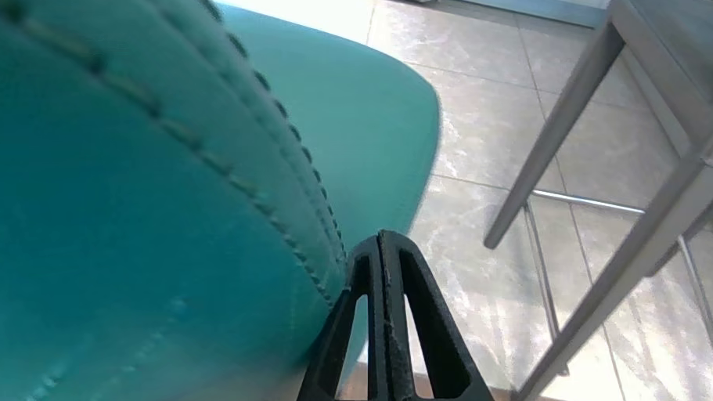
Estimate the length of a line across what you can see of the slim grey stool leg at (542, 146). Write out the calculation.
True size ≈ 51.2 cm
Endpoints: (484, 240), (615, 29)
Size in pixels = √((615 - 484)² + (240 - 29)²) = 248 px
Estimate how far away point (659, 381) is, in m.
1.038
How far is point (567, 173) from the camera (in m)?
1.479
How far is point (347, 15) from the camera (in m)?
1.915
